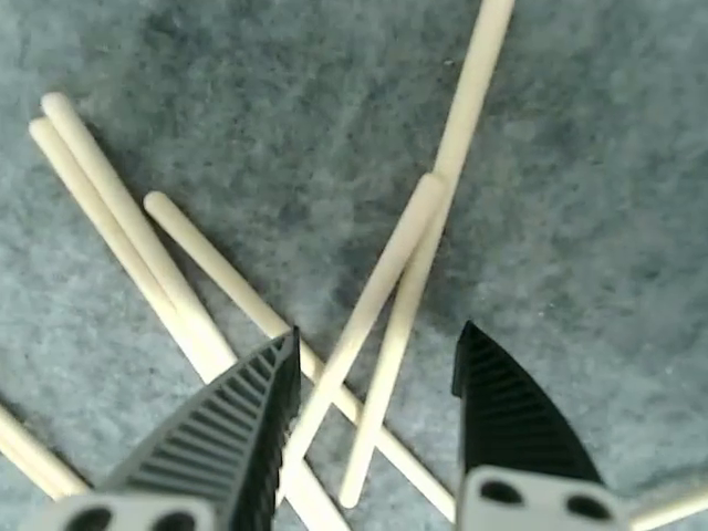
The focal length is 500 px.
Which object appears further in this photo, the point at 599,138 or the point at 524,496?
the point at 599,138

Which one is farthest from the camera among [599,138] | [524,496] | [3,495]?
[3,495]

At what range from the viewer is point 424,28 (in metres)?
0.120

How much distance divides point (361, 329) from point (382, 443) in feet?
0.132

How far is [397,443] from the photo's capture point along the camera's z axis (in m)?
0.155

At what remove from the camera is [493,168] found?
127mm

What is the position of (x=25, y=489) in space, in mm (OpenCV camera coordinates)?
(-116, 79, 177)

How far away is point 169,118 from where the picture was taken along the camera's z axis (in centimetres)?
13.1

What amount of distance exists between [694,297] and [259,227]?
11.7 cm

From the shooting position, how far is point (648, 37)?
0.114 meters

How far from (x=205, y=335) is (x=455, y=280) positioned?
74mm

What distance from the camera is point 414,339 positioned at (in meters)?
0.144

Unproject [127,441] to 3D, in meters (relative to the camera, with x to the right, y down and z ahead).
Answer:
(-0.075, 0.058, 0.167)

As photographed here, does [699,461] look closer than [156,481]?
No

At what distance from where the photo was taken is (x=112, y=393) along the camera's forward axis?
0.161 m

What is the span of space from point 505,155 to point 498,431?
6.9cm

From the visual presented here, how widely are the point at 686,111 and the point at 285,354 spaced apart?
0.110 metres

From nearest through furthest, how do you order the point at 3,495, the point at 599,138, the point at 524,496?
the point at 524,496 → the point at 599,138 → the point at 3,495

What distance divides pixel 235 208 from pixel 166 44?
0.044 m

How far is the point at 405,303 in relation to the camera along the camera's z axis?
13.8 cm

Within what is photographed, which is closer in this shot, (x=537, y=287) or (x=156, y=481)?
(x=156, y=481)

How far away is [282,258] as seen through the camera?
0.462ft

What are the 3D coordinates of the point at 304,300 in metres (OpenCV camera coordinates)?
(-0.014, 0.010, 0.145)
